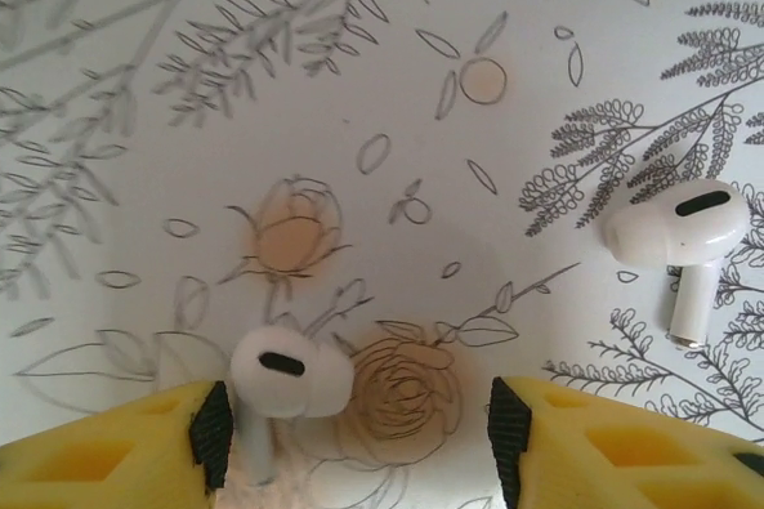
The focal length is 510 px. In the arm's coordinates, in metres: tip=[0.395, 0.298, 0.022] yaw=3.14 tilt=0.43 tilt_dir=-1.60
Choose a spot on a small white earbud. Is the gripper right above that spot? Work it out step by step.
Small white earbud: pixel (287, 375)
Where the gripper would land: (361, 390)
Offset right in the picture ≈ -0.013 m
Offset up in the picture ≈ 0.008 m
Picture right, in the arm's axes = (cos(yaw), sin(yaw)) = (cos(3.14), sin(3.14)) = (-1.000, 0.002)
Picture up, in the arm's axes = (-sin(yaw), cos(yaw)) = (-0.002, -1.000)
Move = offset right * picture right + offset up * picture up = -0.013 * (-1.000, 0.002) + 0.008 * (-0.002, -1.000) = (0.013, -0.008) m
New position = tip + move = (0.395, 0.298) + (0.013, -0.008) = (0.408, 0.290) m
Distance to move = sqrt(0.013^2 + (-0.008)^2) = 0.015 m
Lined up (within 0.02 m)? 0.015 < 0.02, so yes
